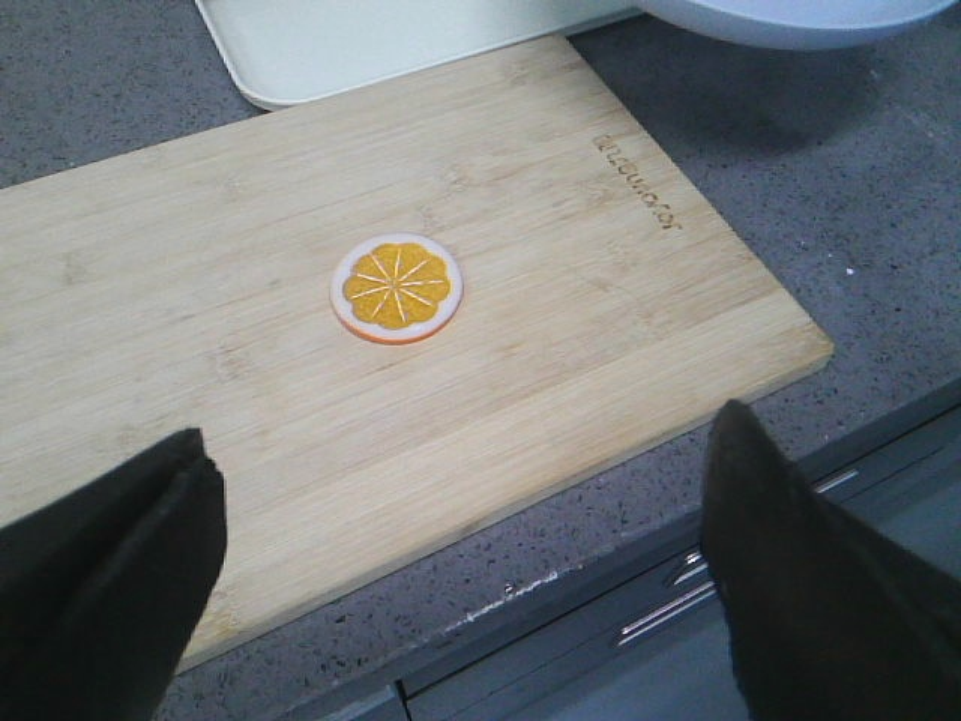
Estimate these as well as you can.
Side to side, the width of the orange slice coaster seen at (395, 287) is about 0.06 metres.
